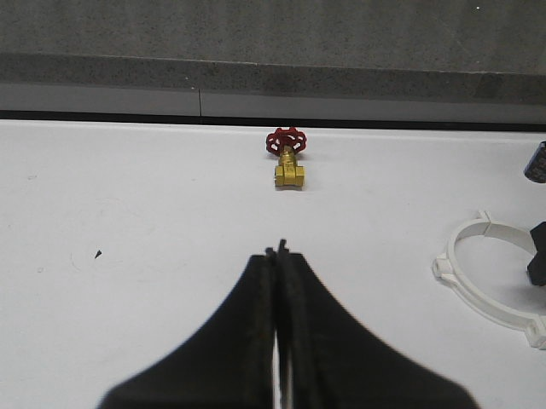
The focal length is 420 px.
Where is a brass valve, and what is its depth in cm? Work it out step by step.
Pixel: (285, 142)
Edges: (286, 129), (286, 185)
Apparent span = 185 - 129 = 56 px
Real span ~ 7.2 cm
Depth = focal length * real span / apparent span = 420 * 7.2 / 56 = 54.0 cm
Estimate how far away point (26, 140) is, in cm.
54.5
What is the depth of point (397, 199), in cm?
50.2
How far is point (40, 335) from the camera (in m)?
0.350
